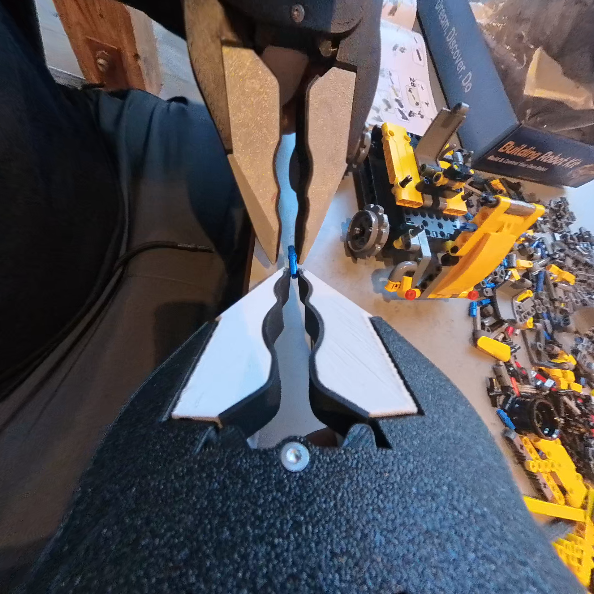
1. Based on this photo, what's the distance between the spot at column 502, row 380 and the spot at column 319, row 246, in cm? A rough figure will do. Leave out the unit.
20
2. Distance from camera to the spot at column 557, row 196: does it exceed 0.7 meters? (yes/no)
no
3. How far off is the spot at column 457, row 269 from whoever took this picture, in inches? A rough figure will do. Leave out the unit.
7
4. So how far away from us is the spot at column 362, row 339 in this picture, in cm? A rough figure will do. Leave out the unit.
9
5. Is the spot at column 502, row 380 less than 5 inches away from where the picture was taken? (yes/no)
no
